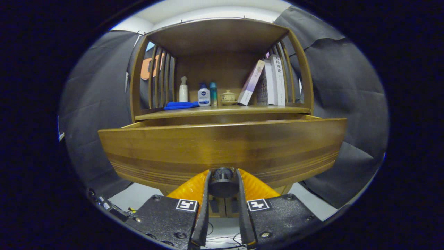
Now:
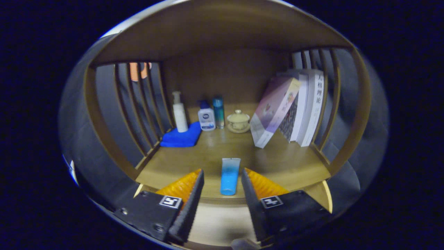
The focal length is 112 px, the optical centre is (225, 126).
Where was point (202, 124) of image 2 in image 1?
[199, 100]
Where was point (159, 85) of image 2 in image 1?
[172, 73]
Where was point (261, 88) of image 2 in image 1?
[244, 77]
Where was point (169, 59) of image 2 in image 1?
[182, 57]
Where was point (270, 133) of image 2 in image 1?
[250, 92]
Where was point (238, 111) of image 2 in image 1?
[228, 90]
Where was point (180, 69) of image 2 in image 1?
[189, 64]
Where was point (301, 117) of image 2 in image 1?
[271, 84]
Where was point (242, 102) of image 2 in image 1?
[231, 87]
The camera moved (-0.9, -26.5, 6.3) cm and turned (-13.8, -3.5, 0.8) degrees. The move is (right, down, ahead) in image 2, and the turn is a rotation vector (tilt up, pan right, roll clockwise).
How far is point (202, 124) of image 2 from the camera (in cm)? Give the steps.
Same point in image 1: (199, 100)
Lens distortion: too large to triangulate
Depth by eye ≈ 43.0 cm
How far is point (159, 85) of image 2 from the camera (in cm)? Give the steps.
Same point in image 1: (172, 73)
Lens distortion: too large to triangulate
Depth by eye ≈ 35.7 cm
